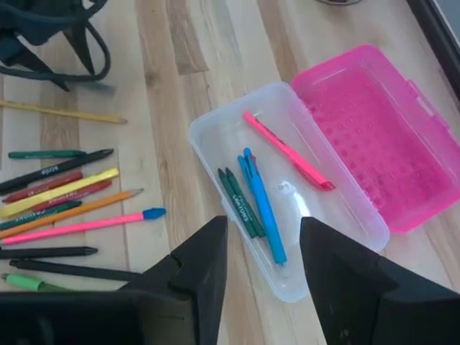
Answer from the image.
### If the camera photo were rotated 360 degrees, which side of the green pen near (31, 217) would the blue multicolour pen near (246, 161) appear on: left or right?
right

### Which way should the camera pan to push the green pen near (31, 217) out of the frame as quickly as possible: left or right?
right

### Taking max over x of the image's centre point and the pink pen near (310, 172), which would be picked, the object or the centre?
the object

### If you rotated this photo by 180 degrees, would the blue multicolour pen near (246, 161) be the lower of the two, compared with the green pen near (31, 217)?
yes

